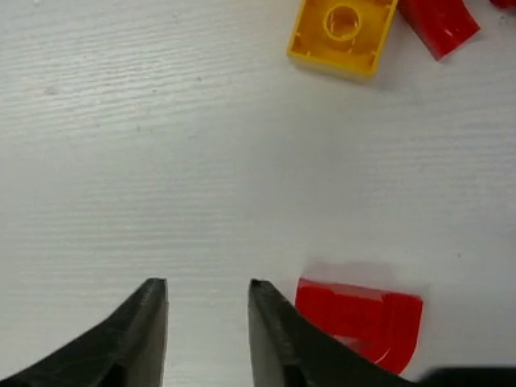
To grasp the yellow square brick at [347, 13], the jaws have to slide right.
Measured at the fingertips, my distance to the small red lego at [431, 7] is 0.127 m.
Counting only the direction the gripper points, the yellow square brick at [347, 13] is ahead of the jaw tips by 0.090 m.
